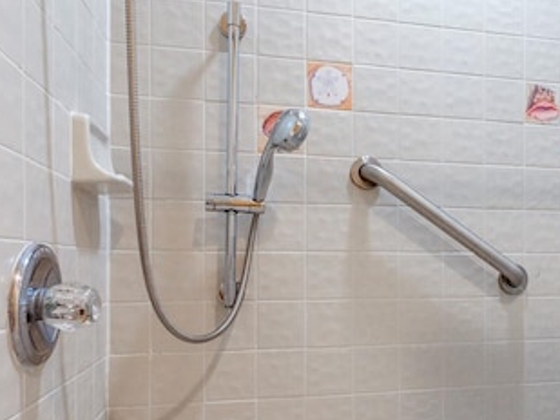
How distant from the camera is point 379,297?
3.72 feet

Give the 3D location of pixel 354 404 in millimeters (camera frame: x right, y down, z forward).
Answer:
(154, 403, 1111)

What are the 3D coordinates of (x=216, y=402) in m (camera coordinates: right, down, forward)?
(-0.12, 0.38, 1.10)

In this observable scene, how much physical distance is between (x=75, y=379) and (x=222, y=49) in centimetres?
66

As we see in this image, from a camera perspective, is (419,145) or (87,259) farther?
(419,145)

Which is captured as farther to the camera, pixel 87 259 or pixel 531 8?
pixel 531 8

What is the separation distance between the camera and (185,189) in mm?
1136

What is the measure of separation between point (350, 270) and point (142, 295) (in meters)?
0.41

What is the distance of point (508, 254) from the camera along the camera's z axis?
1160mm

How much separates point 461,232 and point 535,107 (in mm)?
362

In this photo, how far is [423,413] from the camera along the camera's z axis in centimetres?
111

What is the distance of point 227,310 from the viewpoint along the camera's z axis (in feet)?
3.59

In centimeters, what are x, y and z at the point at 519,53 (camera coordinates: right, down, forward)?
(53, -35, 120)

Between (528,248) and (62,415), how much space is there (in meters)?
0.94

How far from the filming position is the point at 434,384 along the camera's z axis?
1123 millimetres

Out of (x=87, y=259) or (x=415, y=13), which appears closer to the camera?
(x=87, y=259)

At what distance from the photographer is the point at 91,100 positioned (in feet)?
3.34

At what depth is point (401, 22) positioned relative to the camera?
1190mm

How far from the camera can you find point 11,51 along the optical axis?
684 mm

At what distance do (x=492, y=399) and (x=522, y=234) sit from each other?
0.37 m

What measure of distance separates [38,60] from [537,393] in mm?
1096
